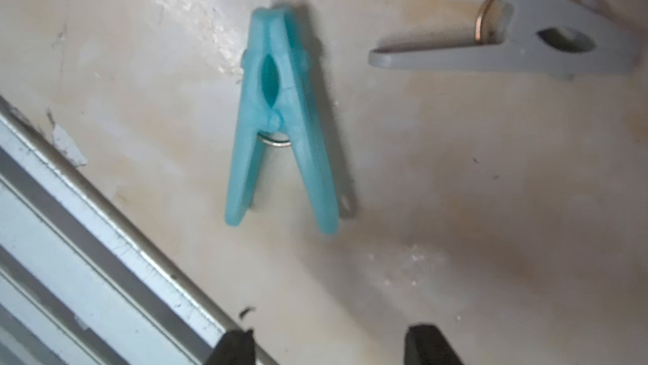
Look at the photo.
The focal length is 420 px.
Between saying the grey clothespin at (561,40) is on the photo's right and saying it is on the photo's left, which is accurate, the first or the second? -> The first
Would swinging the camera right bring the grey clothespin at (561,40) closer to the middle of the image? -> Yes
